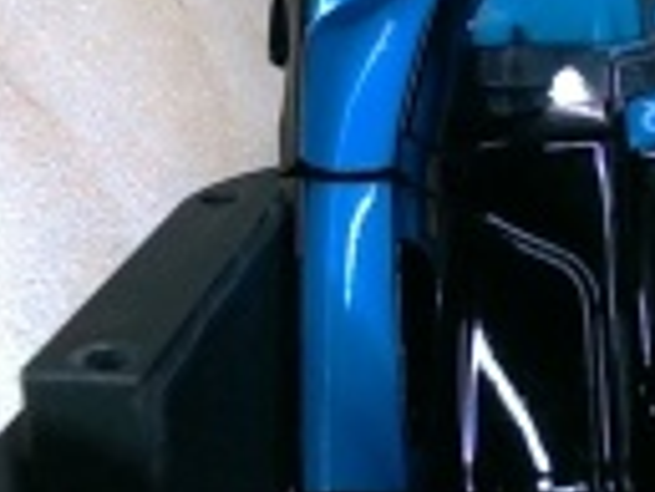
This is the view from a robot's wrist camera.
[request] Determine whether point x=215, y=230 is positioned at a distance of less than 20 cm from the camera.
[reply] yes
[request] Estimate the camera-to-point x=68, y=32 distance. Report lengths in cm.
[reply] 11.9
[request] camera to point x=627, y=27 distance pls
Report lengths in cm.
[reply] 7.6
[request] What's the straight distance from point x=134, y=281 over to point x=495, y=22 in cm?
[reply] 3.1
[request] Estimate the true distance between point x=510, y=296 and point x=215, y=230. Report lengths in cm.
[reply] 2.2
